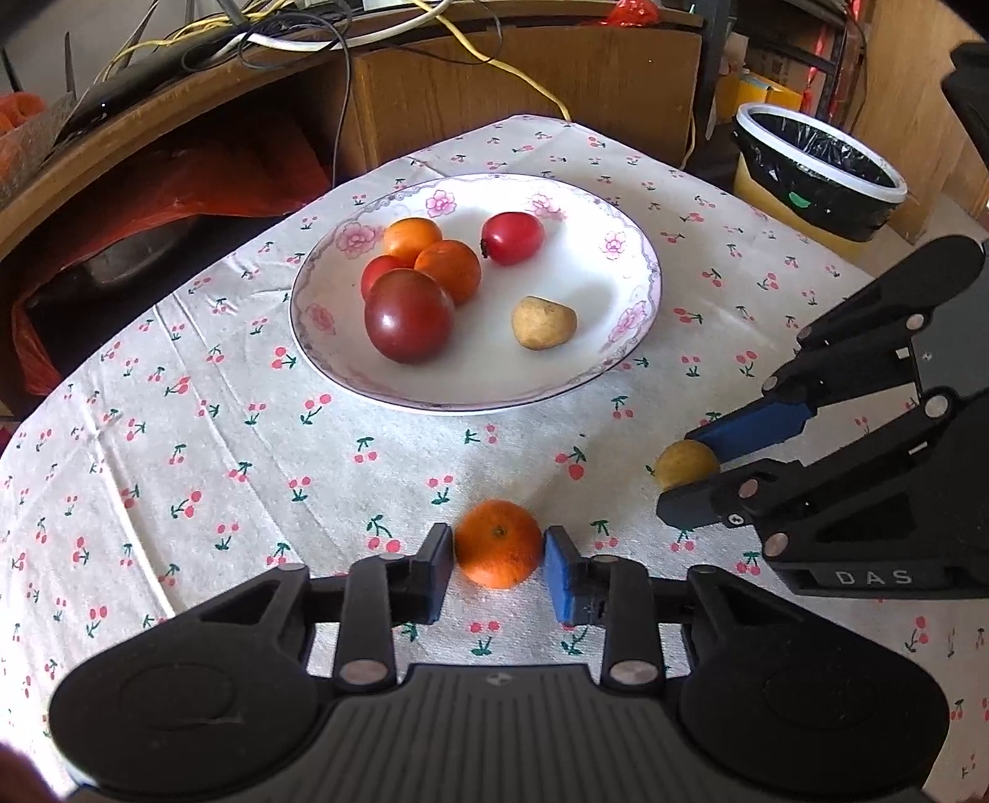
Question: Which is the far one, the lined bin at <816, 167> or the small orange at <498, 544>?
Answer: The lined bin.

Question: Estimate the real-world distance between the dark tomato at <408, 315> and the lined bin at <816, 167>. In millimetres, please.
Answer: 493 millimeters.

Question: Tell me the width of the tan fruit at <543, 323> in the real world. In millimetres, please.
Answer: 29 millimeters.

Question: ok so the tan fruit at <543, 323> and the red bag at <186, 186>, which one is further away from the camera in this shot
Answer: The red bag.

